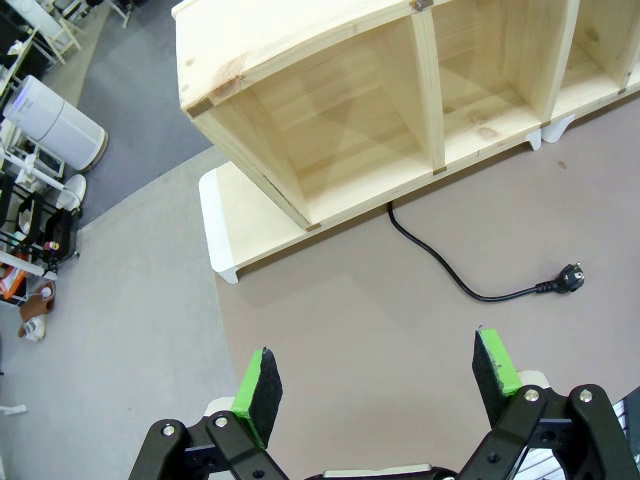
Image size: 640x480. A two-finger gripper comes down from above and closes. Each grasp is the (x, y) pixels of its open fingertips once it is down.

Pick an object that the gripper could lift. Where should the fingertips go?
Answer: [[538, 270], [588, 296]]

